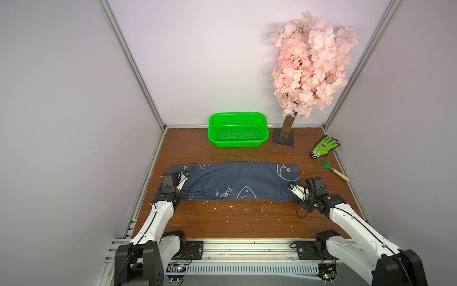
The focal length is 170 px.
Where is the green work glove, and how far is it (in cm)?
(327, 144), 110.9 cm
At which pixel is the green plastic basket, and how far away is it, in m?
(229, 129), 1.211 m
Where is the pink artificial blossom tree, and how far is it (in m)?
(313, 58), 0.661 m
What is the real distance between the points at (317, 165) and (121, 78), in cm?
122.2
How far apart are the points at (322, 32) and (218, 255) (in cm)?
94.0
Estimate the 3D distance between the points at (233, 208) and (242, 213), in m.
0.05
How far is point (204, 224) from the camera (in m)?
0.83
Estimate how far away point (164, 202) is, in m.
0.59
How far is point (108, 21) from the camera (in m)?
0.75
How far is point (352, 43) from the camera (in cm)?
74.8
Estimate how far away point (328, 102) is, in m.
0.76
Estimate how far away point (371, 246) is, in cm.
44.1
